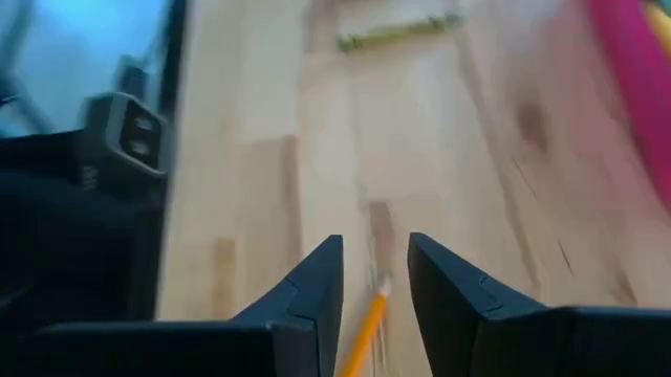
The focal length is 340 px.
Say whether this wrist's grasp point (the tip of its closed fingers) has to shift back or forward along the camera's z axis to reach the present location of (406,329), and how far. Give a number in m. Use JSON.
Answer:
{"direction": "forward", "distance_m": 0.076}

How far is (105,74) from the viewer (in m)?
0.29

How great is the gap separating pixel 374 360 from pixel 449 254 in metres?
0.12

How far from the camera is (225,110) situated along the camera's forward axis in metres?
0.26

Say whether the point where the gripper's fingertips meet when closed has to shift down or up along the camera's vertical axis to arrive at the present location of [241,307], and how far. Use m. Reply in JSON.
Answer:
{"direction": "down", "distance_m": 0.051}

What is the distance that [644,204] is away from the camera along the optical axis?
18.9 cm

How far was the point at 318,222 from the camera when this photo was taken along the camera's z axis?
214mm

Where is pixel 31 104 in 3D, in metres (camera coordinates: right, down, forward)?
(-0.264, -0.075, 0.287)

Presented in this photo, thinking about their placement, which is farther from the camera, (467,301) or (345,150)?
(345,150)

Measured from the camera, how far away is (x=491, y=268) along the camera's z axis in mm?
189

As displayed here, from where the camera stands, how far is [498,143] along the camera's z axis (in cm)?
21.4

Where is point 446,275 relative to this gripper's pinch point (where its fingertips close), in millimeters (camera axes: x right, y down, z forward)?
(12, 0, -36)

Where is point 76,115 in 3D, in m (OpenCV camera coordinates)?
(-0.218, -0.062, 0.276)

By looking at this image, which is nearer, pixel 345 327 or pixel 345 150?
pixel 345 327

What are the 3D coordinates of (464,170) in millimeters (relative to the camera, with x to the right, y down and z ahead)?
(77, -13, 211)

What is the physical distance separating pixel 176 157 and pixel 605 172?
0.28 metres

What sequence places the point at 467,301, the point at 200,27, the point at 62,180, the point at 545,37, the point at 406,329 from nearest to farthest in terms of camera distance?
the point at 467,301 → the point at 406,329 → the point at 62,180 → the point at 545,37 → the point at 200,27

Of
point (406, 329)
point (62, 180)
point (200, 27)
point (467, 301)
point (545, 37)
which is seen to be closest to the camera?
point (467, 301)

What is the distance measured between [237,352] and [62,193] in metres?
0.24

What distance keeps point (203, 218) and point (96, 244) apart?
6.8cm

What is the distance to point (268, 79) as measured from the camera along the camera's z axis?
26.0cm

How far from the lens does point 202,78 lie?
10.63 inches

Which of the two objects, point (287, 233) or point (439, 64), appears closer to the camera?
point (287, 233)

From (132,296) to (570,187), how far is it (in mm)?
276

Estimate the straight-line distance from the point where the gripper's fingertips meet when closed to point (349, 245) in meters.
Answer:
0.10

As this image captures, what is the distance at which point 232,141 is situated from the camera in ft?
0.80

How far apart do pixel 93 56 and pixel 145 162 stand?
0.16m
